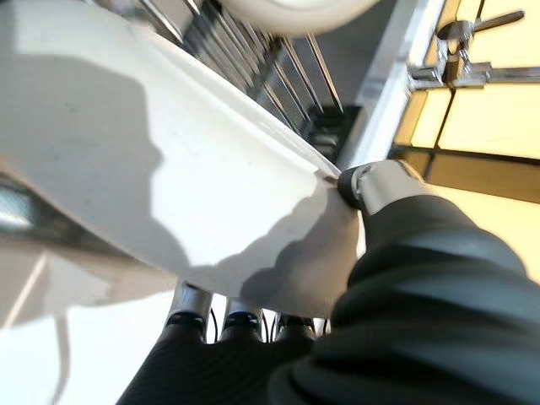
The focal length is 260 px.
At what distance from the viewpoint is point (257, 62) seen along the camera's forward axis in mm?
285

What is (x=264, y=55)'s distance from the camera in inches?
11.33

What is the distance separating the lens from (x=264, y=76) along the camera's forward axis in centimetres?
29.9

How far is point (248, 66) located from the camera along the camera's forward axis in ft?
0.91

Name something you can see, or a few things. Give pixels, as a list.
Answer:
- plate (169,160)
